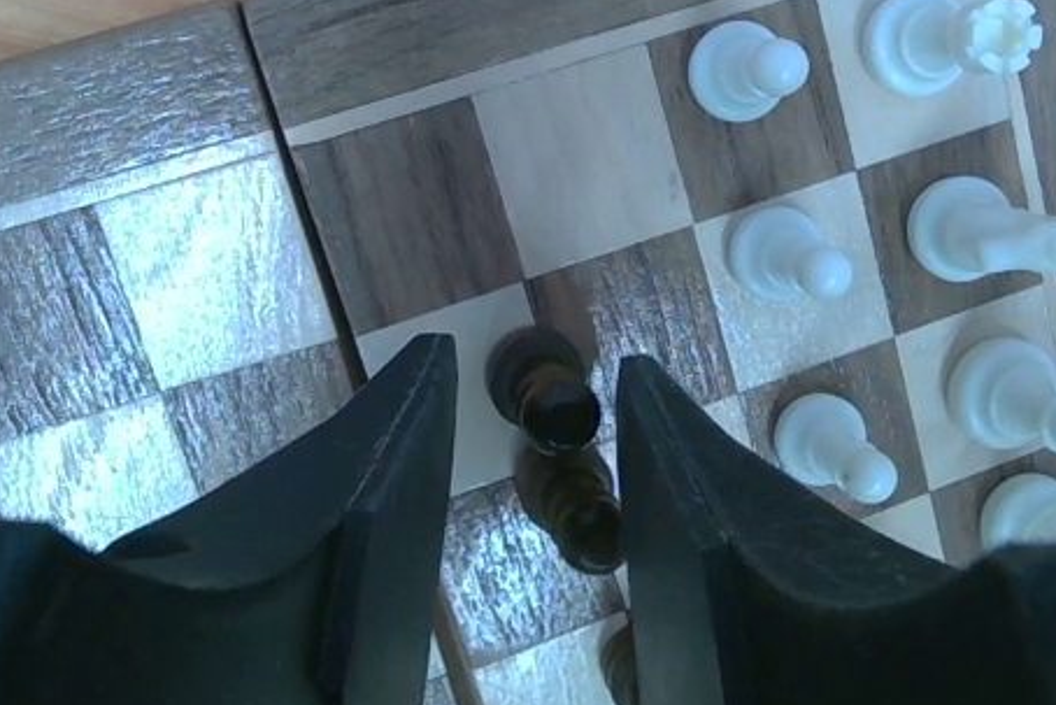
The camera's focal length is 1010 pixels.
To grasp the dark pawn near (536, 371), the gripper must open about 0.5 in.
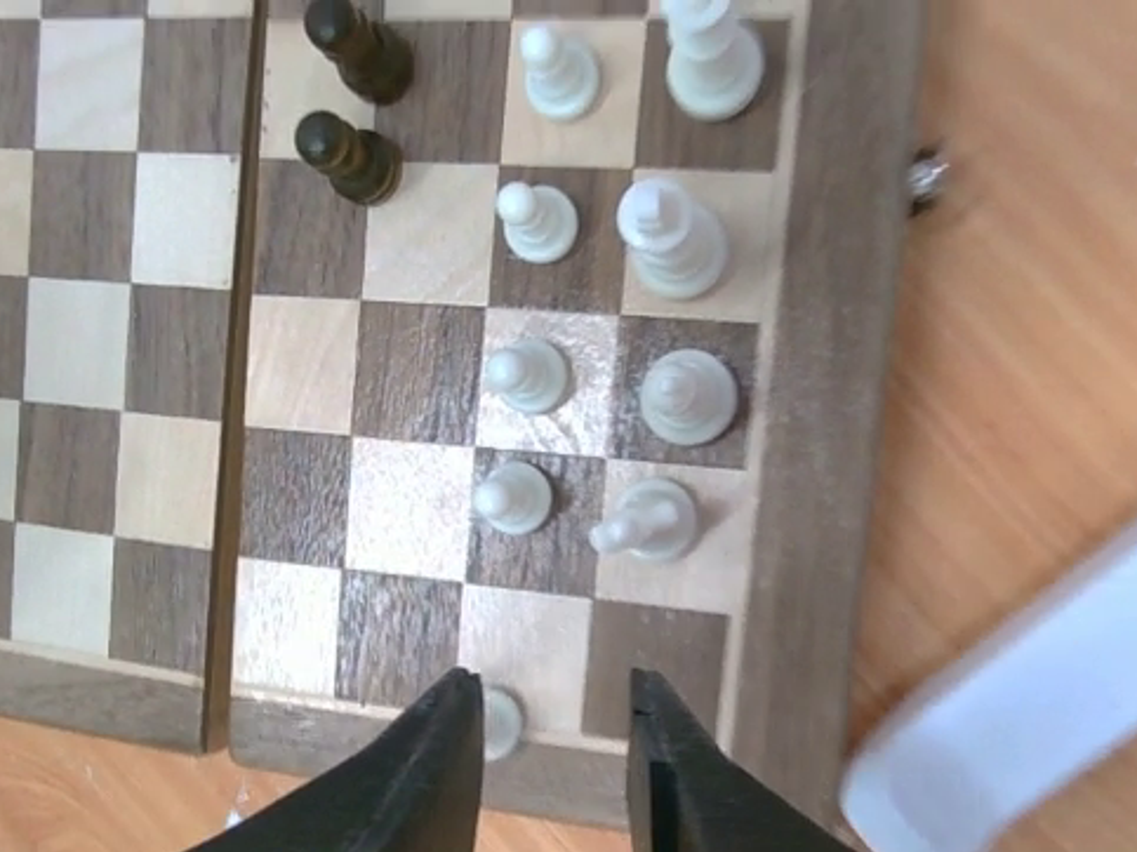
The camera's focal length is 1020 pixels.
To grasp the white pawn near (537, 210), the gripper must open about 0.6 in.
